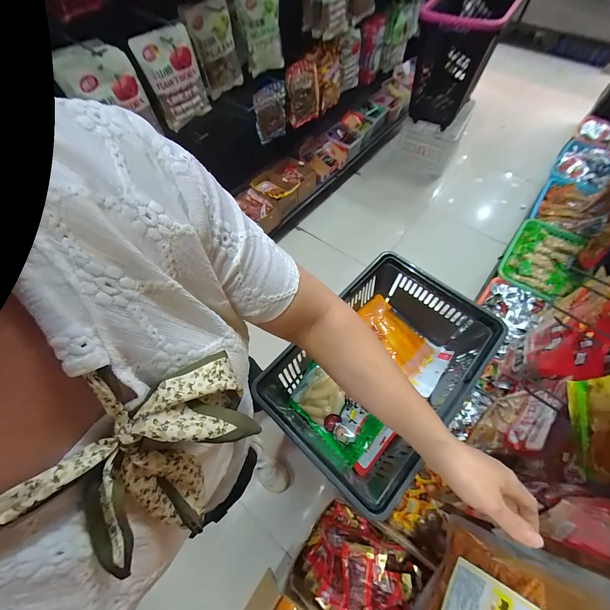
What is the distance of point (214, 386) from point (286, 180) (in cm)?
153.5

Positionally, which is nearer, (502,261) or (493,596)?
(493,596)

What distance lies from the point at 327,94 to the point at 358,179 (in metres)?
0.570

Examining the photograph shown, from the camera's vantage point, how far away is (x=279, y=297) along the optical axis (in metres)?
0.259

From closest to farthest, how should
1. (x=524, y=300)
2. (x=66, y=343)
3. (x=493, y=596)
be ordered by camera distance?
(x=66, y=343) → (x=493, y=596) → (x=524, y=300)

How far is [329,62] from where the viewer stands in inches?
54.08

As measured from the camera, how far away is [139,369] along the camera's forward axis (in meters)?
0.177

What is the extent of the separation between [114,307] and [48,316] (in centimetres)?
3.0

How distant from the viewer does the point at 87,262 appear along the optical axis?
152 mm

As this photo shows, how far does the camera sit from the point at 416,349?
2.371ft

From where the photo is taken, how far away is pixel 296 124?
1.410 meters

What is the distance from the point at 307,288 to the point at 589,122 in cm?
212.7

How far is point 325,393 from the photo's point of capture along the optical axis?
2.275 feet

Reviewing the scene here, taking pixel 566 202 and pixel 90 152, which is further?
pixel 566 202

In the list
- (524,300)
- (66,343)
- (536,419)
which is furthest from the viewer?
(524,300)

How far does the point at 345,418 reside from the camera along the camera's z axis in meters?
0.675

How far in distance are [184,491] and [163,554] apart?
0.046 meters

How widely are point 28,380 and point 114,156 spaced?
0.429 feet

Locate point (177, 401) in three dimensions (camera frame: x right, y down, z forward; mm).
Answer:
(-80, 61, 173)

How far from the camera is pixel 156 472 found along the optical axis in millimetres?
170

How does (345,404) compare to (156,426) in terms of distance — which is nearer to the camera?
(156,426)

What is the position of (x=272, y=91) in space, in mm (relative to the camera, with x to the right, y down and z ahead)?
(-143, -931, 1206)

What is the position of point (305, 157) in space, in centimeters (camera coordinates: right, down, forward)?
(0.6, -88.5, 165.8)
